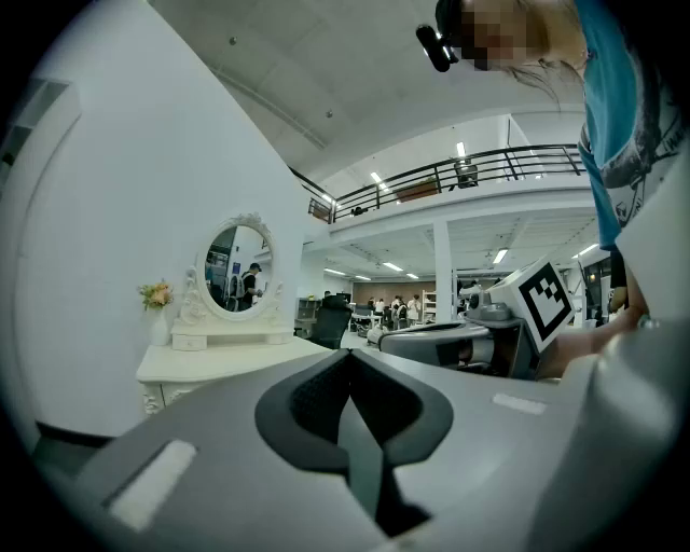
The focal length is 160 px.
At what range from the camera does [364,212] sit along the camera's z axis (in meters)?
3.084

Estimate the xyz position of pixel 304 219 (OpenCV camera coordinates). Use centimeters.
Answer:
(-37.5, -44.6, 132.0)

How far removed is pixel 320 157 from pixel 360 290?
4.275 meters

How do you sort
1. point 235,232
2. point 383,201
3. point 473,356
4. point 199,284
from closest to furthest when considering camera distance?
point 473,356, point 199,284, point 235,232, point 383,201

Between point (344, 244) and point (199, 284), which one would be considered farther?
point (344, 244)

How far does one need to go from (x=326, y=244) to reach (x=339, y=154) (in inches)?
100.81

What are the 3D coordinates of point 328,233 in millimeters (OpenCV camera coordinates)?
(-455, -862, 3571)

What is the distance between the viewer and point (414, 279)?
5.310 metres

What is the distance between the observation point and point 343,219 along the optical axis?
11.838 ft

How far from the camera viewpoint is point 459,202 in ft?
6.605

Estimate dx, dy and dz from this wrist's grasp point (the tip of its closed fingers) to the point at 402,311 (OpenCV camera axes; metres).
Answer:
(1.704, 1.197, 4.790)

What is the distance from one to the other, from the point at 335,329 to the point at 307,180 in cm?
327.7

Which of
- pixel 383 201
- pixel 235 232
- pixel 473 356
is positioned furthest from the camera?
pixel 383 201

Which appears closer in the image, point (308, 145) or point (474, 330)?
point (474, 330)

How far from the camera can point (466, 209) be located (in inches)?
77.14

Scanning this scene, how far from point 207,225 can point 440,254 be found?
2.522 meters

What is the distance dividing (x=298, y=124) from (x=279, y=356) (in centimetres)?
499.8

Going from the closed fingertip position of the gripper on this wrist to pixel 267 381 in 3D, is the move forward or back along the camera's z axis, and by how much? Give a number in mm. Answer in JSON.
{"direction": "back", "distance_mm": 47}

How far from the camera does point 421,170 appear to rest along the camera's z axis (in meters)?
2.658

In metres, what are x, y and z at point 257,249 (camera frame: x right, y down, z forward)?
(-0.614, -0.148, 0.999)

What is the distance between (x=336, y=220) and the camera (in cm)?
375.4

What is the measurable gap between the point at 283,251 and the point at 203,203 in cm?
60.8

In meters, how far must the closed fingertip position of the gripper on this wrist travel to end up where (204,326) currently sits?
0.977

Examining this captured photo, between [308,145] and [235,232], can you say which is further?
[308,145]

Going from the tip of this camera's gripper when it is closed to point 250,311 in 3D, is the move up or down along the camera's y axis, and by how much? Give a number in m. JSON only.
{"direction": "down", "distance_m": 0.193}

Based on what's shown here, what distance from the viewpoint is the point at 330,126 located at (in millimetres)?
3228

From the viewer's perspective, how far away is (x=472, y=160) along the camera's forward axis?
86.42 inches
